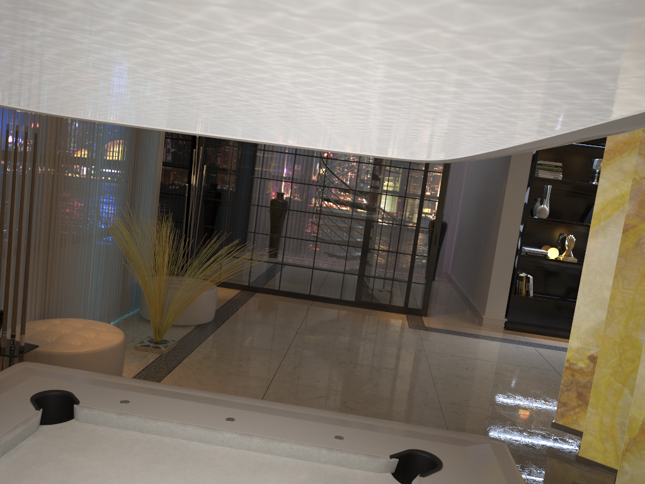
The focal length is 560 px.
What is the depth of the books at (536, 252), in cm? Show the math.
Endpoints: (521, 250), (547, 253)
Real span ~ 31.6 cm
Span in the image = sqrt((547 - 521)**2 + (253 - 250)**2) = 26 px
Distance = focal length * real span / span in the image = 560 * 31.6 / 26 = 680.6 cm
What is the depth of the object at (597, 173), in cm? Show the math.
Endpoints: (597, 158), (594, 184)
Real span ~ 31.4 cm
Span in the image = sqrt((597 - 594)**2 + (184 - 158)**2) = 26 px
Distance = focal length * real span / span in the image = 560 * 31.4 / 26 = 676.3 cm
